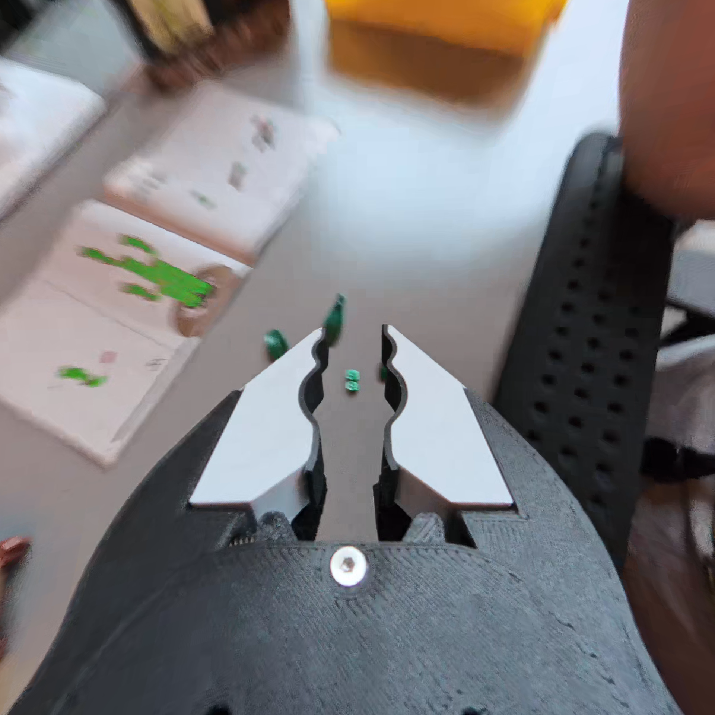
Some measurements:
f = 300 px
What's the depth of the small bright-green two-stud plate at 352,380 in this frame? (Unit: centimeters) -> 23.9
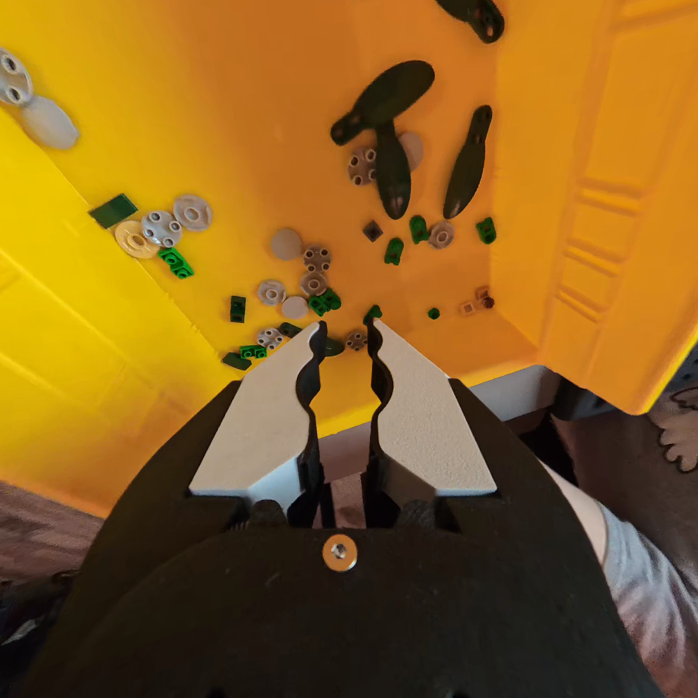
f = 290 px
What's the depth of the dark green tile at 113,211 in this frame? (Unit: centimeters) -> 12.6
